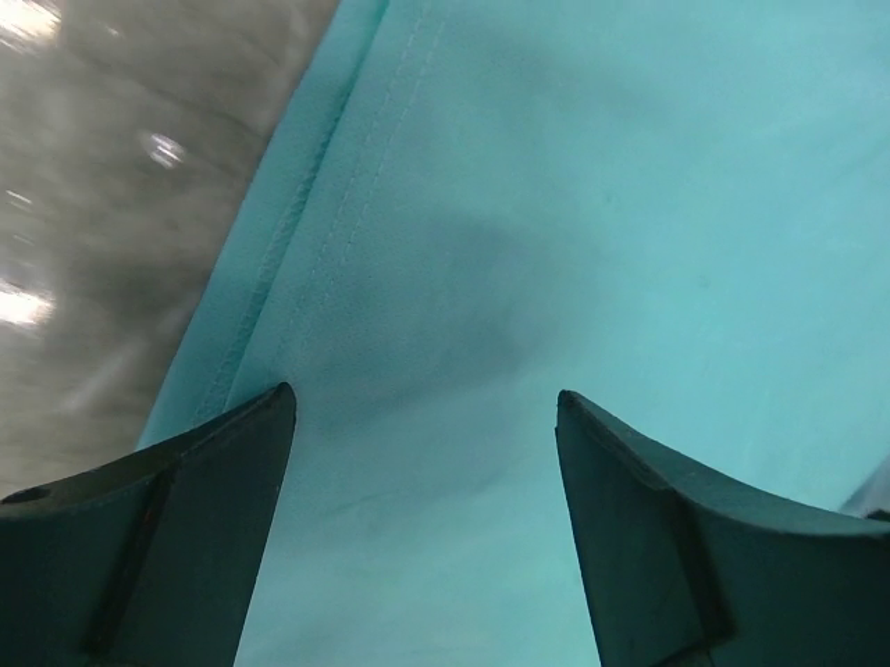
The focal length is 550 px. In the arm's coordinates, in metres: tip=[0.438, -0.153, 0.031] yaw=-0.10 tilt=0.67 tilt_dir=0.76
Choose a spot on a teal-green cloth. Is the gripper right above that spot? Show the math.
Teal-green cloth: pixel (515, 202)
Where the gripper would land: (397, 375)
Gap right in the image ~ 0.037 m
Gap up in the image ~ 0.049 m
Image right, in the arm's axes = (cos(yaw), sin(yaw)) = (cos(-0.10), sin(-0.10)) = (0.995, -0.100)
Image up, in the arm's axes = (-sin(yaw), cos(yaw)) = (0.100, 0.995)
Move = gap right * image right + gap up * image up = 0.037 * (0.995, -0.100) + 0.049 * (0.100, 0.995) = (0.042, 0.045) m
Goal = tip + move = (0.438, -0.153) + (0.042, 0.045) = (0.480, -0.108) m
Distance to move = sqrt(0.042**2 + 0.045**2) = 0.062 m
Lined up (within 0.02 m)? 0.062 >= 0.02, so no
